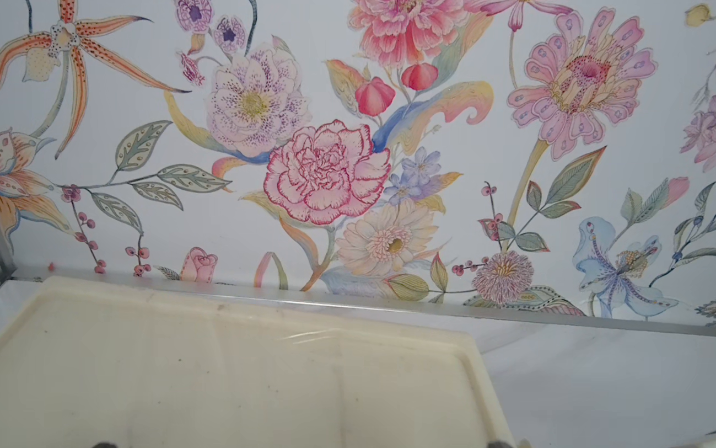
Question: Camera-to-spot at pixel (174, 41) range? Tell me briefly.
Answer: Depth: 37.9cm.

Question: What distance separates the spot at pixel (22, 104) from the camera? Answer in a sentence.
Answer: Its depth is about 37.7cm.

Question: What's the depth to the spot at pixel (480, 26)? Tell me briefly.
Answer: Depth: 42.7cm.

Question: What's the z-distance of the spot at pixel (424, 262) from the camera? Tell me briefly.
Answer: Around 55.5cm.

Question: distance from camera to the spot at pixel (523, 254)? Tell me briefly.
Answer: 57.7cm from the camera.

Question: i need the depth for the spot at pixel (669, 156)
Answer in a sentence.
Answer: The camera is 53.4cm from the spot at pixel (669, 156).

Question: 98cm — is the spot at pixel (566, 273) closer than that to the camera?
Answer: yes

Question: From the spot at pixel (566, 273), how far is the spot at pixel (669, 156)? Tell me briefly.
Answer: About 18.1cm apart.

